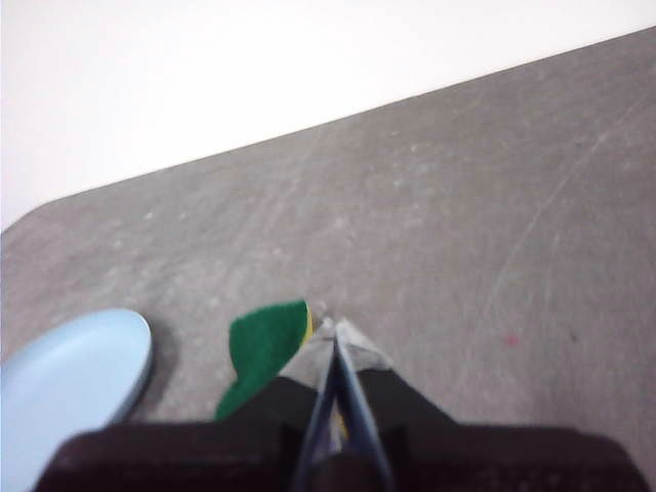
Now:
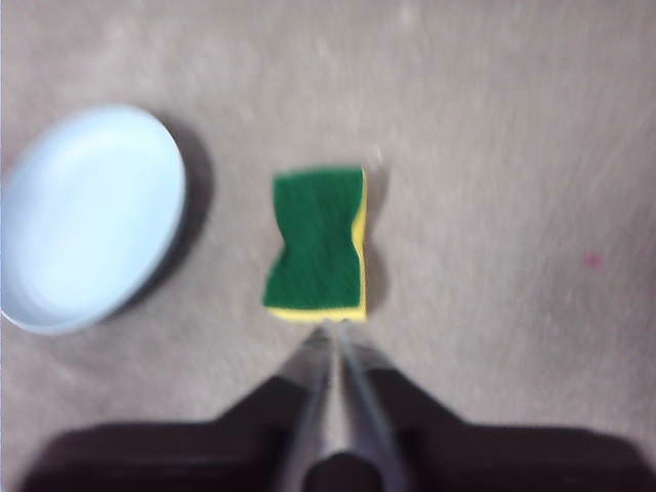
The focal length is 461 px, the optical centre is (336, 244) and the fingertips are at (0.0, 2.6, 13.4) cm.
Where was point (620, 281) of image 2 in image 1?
[537, 350]
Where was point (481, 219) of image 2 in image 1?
[412, 332]
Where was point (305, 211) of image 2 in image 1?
[257, 340]
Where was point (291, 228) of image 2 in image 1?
[244, 358]
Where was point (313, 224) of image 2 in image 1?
[263, 348]
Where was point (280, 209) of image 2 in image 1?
[234, 347]
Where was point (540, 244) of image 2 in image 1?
[464, 338]
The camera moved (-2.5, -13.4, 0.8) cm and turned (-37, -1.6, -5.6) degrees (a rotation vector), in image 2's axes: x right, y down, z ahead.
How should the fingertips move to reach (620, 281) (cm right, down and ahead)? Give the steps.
In image 1: (537, 350)
Lens distortion: small
Corrected for the turn = (537, 350) rotated by (37, 1.6, 5.6) degrees = (567, 61)
Shift in y = 61 − 281 = -220 px
Pixels from centre = 61 − 244 = -183 px
Depth = (focal length × move down − pixels from centre × move ahead) ÷ shift = (461 × (-13.4) − (-183) × 0.8) ÷ (-220) = (-6177.4 − (-146.4)) ÷ (-220) = -6031 ÷ (-220) = 27.4 cm
Right of the camera = (x − centre x) × depth ÷ focal length = (620 − 336) × 27.4 ÷ 461 = 16.9 cm
Down from the camera = (y − centre y) × depth ÷ focal length = (281 − 244) × 27.4 ÷ 461 = 2.2 cm
From the fingertips = (right, down, depth) − fingertips = (16.9, 2.2, 27.4) − (0.0, 2.6, 13.4) = (16.9, -0.4, 14.0) cm
If I closed now, would that point be between the fingertips? no
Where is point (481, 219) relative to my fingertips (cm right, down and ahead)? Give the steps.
In image 1: (412, 332)
Lens distortion: small
Corrected for the turn = (412, 332) rotated by (37, 1.6, 5.6) degrees = (439, 26)
Shift in y = 26 − 219 = -193 px
Pixels from centre = 26 − 244 = -218 px
Depth = (focal length × move down − pixels from centre × move ahead) ÷ shift = (461 × (-13.4) − (-218) × 0.8) ÷ (-193) = (-6177.4 − (-174.4)) ÷ (-193) = -6003 ÷ (-193) = 31.1 cm
Right of the camera = (x − centre x) × depth ÷ focal length = (481 − 336) × 31.1 ÷ 461 = 9.8 cm
Down from the camera = (y − centre y) × depth ÷ focal length = (219 − 244) × 31.1 ÷ 461 = -1.7 cm
From the fingertips = (right, down, depth) − fingertips = (9.8, -1.7, 31.1) − (0.0, 2.6, 13.4) = (9.8, -4.3, 17.7) cm
If I closed now, would that point be between the fingertips? no
